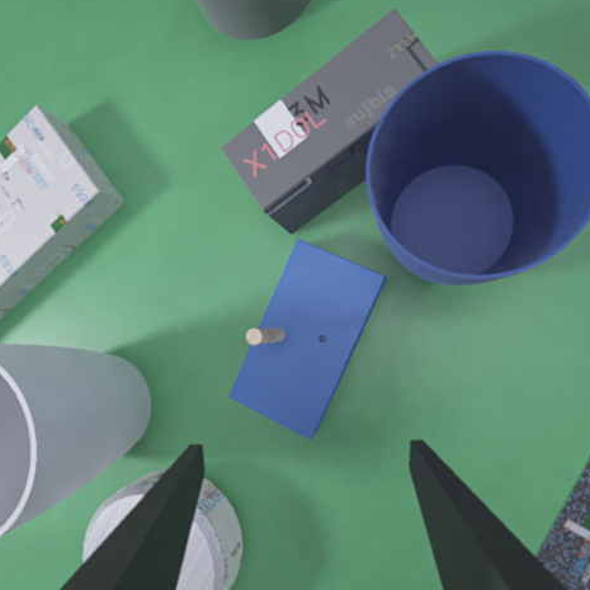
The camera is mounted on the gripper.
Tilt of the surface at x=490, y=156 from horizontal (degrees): 83°
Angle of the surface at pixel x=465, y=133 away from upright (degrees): 5°
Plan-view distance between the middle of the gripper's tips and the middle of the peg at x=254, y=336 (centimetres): 5.1 centimetres
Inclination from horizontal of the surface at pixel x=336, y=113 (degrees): 0°
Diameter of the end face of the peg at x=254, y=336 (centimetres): 0.7 centimetres
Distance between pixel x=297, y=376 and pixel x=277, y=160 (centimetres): 11.0 centimetres
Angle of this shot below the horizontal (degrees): 76°
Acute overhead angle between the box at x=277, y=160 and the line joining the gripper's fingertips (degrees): 33°
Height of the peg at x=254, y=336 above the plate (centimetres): 4.0 centimetres
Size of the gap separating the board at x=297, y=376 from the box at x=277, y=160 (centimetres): 0.9 centimetres
